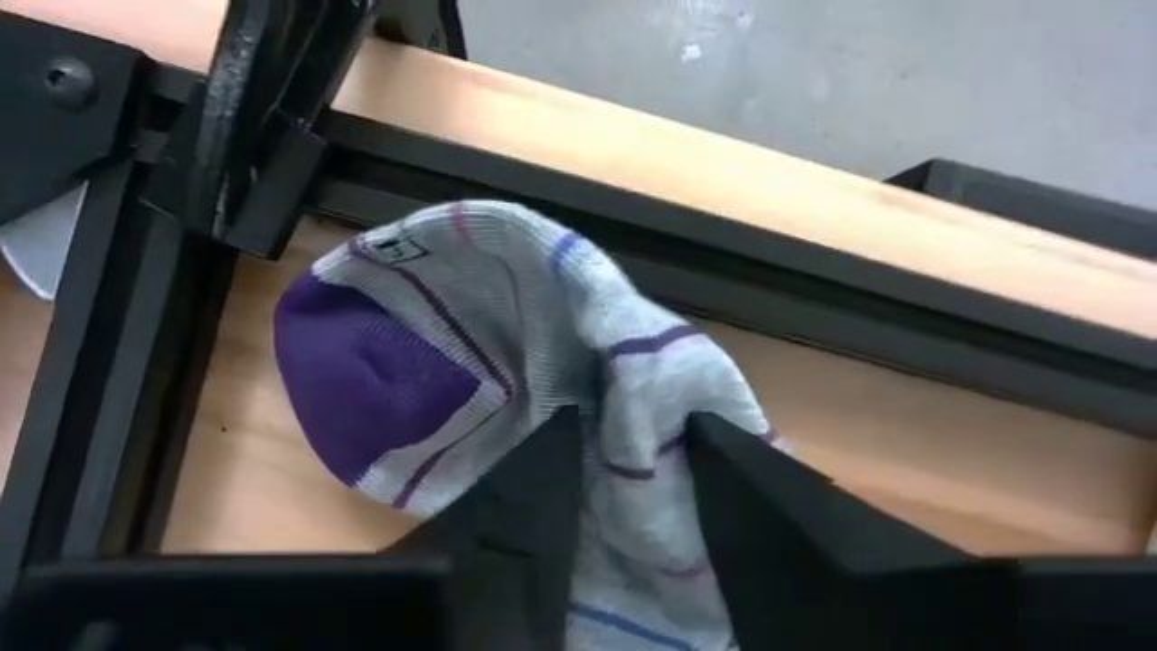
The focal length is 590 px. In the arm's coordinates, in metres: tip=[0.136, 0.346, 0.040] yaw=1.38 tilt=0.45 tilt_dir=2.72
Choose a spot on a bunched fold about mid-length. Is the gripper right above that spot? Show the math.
Bunched fold about mid-length: pixel (637, 487)
Spot straight below the gripper: (637, 432)
Error right in the image ≈ -0.001 m
Error up in the image ≈ -0.009 m
Image right, in the arm's axes = (cos(yaw), sin(yaw)) = (cos(1.38), sin(1.38)) = (0.190, 0.982)
Image up, in the arm's axes = (-sin(yaw), cos(yaw)) = (-0.982, 0.190)
Move = error right · image right + error up · image up = -0.001 · (0.190, 0.982) + (-0.009) · (-0.982, 0.190) = (0.009, -0.003) m
Goal = tip + move = (0.136, 0.346) + (0.009, -0.003) = (0.145, 0.343) m
Length of the move = √(0.009² + (-0.003)²) = 0.009 m
Lined up (within 0.02 m)? 0.009 < 0.02, so yes
